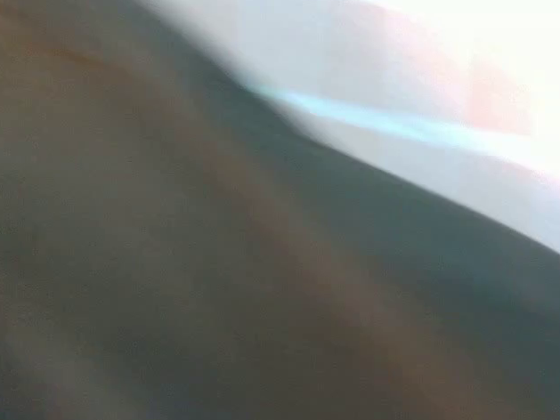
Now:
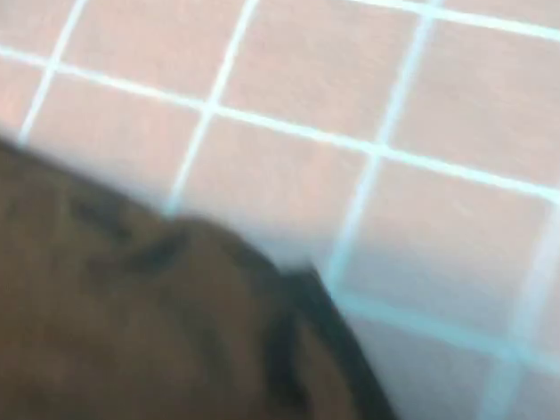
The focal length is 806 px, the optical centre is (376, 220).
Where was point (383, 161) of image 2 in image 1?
out of view
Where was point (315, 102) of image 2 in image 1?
out of view
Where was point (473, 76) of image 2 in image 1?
out of view
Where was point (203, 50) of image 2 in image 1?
out of view
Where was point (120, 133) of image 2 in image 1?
out of view
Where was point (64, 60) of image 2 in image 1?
out of view
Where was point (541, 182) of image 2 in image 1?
out of view
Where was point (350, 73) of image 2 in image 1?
out of view
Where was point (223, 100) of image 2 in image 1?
out of view
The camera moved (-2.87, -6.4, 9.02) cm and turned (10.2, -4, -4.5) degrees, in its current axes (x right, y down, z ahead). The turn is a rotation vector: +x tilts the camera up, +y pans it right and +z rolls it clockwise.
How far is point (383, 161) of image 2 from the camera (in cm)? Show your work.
Match in image 1: out of view, so can't triangulate
Estimated depth ~ 19.8 cm
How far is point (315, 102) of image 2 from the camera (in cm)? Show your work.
Match in image 1: out of view, so can't triangulate
Estimated depth ~ 20.6 cm
